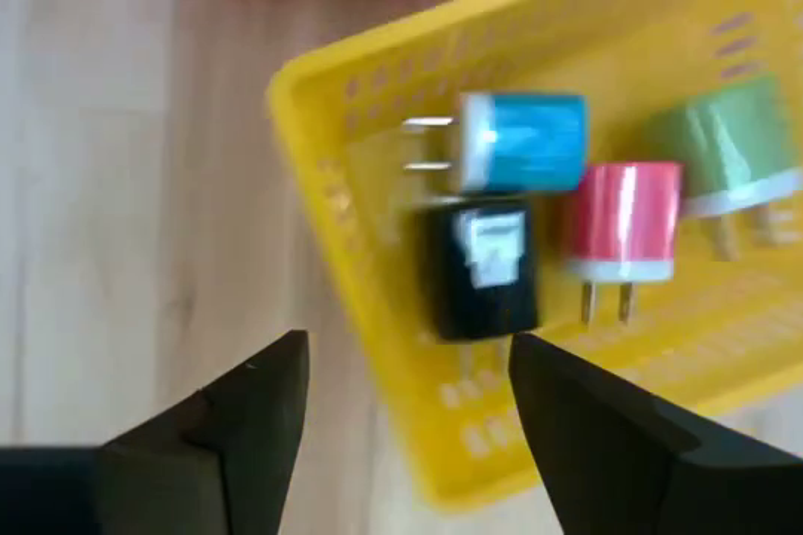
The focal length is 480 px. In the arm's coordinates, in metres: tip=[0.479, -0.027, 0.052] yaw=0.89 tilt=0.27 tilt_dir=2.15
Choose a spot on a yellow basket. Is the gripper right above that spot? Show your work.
Yellow basket: pixel (729, 336)
Going straight down, the gripper lands at: (381, 308)
Offset right in the picture ~ 0.099 m
Offset up in the picture ~ -0.005 m
Picture right, in the arm's axes = (cos(yaw), sin(yaw)) = (cos(0.89), sin(0.89)) = (0.629, 0.777)
Picture up, in the arm's axes = (-sin(yaw), cos(yaw)) = (-0.777, 0.629)
Move = offset right * picture right + offset up * picture up = 0.099 * (0.629, 0.777) + (-0.005) * (-0.777, 0.629) = (0.066, 0.074) m
Target = tip + move = (0.479, -0.027) + (0.066, 0.074) = (0.545, 0.047) m
Length of the move = sqrt(0.066**2 + 0.074**2) = 0.099 m
Lined up (within 0.02 m)? 0.099 >= 0.02, so no
